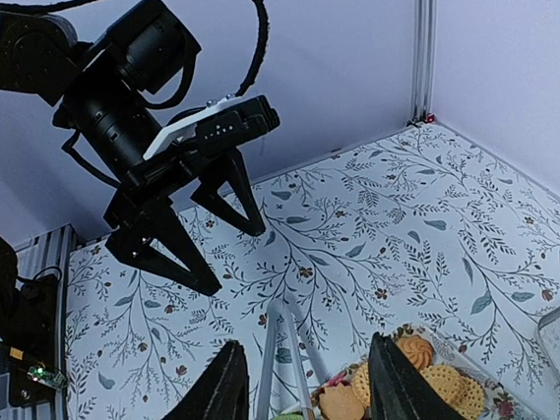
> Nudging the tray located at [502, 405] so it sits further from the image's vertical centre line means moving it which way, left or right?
Right.
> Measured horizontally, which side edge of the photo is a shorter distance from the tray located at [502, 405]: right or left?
Right.
